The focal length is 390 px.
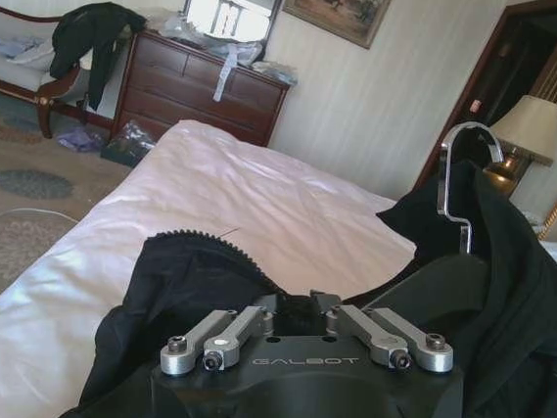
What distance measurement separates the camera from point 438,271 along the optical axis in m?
0.271

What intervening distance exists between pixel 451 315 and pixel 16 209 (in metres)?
1.899

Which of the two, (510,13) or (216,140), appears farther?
(510,13)

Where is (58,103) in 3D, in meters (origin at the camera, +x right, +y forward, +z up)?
(-1.586, 2.746, 0.762)

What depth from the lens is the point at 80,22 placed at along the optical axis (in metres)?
2.363

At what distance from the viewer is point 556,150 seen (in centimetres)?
239.9

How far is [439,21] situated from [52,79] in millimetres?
3077

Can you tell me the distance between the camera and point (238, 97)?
2.908 meters

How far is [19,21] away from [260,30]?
1.853 metres

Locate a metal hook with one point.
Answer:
(443, 184)

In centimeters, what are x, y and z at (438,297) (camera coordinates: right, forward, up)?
(11.1, 26.8, -6.1)

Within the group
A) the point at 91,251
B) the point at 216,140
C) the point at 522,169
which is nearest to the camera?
the point at 91,251

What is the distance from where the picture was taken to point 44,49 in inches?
99.54

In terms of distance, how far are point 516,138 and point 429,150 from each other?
146.5cm

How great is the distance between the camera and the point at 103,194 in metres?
2.139

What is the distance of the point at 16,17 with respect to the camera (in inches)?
114.76

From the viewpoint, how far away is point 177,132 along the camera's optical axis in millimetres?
1292

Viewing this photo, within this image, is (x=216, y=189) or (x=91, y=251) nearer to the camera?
(x=91, y=251)
